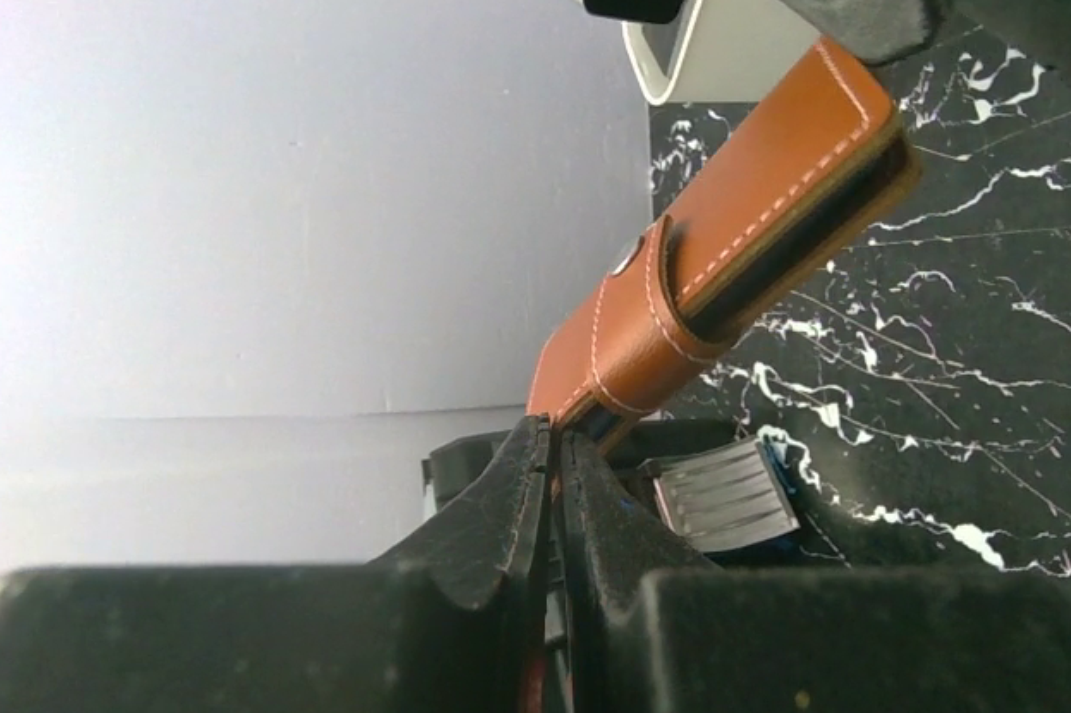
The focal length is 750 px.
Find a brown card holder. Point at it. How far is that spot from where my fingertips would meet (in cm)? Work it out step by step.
Where the fingertips would meet: pixel (553, 443), depth: about 14.9 cm
Brown card holder: pixel (808, 174), depth: about 10.0 cm
Forward = object depth - fingertip depth = 10.0 - 14.9 = -4.9 cm
Right of the fingertips: about 3.5 cm
Down from the fingertips: about -4.2 cm
Total distance = sqrt(forward^2 + right^2 + down^2) = sqrt((-4.9)^2 + 3.5^2 + (-4.2)^2) = 7.3 cm
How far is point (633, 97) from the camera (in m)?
0.63
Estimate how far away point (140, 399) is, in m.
0.55
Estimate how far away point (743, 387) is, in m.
0.49
